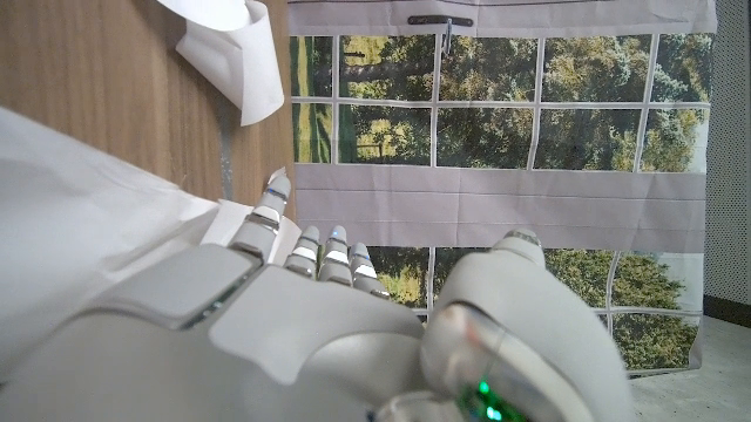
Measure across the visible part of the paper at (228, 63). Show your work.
Physical span ≈ 6.6 cm
Opposite edges: (198, 69), (274, 55)
Span in the image = √((274 − 198)² + (69 − 55)²) = 77 px
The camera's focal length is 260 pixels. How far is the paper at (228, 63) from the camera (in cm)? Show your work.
Depth = focal length × physical span ÷ span in the image = 260 × 6.6 ÷ 77 = 22.3 cm
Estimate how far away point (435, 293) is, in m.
0.545
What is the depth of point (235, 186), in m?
0.276
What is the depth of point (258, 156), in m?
0.340
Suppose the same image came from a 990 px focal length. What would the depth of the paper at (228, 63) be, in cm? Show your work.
Depth = focal length × physical span ÷ span in the image = 990 × 6.6 ÷ 77 = 84.9 cm
